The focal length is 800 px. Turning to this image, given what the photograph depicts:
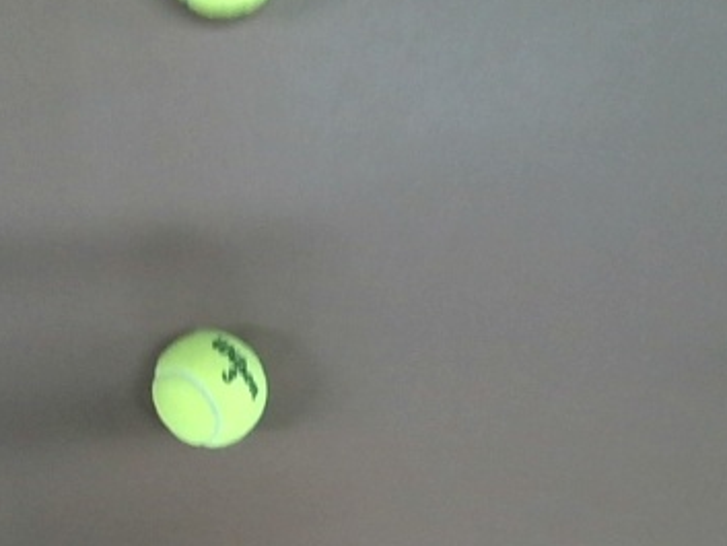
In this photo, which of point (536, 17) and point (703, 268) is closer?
point (536, 17)

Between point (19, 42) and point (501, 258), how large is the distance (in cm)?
31.3

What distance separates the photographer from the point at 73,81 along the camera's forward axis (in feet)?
1.514

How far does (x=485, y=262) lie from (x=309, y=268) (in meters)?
0.108

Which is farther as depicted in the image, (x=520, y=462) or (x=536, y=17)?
(x=520, y=462)

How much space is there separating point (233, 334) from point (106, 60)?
0.178m

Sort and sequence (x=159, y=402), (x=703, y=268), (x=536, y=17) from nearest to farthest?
(x=159, y=402) < (x=536, y=17) < (x=703, y=268)

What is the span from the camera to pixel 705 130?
50.5 cm

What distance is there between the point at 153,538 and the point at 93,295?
170 mm

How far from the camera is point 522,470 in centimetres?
52.9

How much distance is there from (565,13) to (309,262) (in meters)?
0.204

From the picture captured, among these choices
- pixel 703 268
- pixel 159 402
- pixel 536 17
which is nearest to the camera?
pixel 159 402

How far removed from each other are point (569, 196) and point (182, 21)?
0.251 m

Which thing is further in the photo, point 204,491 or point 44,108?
point 204,491

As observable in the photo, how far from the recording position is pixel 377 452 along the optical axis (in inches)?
20.37

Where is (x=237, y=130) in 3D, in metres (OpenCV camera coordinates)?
(-0.075, -0.083, 0.476)

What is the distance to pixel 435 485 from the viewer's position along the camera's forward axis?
525 millimetres

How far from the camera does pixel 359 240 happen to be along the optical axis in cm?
49.4

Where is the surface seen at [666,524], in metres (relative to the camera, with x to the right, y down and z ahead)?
(0.204, 0.171, 0.546)

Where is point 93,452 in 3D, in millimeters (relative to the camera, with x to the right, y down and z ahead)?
(-176, 117, 498)

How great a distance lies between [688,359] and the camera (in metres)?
0.528

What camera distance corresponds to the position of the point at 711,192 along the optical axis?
0.511 meters

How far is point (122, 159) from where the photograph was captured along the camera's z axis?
1.547 ft
